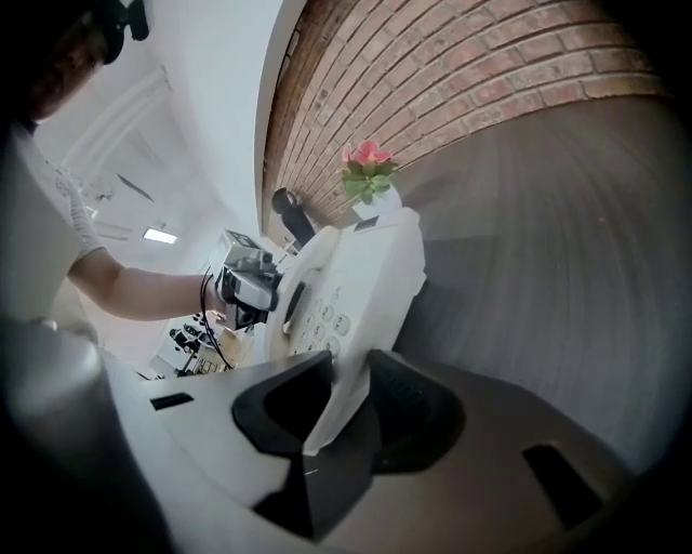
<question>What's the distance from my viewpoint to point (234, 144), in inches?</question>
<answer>Approx. 33.6 in.</answer>
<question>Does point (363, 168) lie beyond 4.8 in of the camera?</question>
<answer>Yes.</answer>
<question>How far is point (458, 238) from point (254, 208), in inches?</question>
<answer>Approx. 96.7 in.</answer>
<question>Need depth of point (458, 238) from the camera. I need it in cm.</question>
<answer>Approx. 15.7 cm.</answer>
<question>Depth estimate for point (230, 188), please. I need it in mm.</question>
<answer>Approx. 1878 mm.</answer>
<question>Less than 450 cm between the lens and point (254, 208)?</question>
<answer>Yes.</answer>
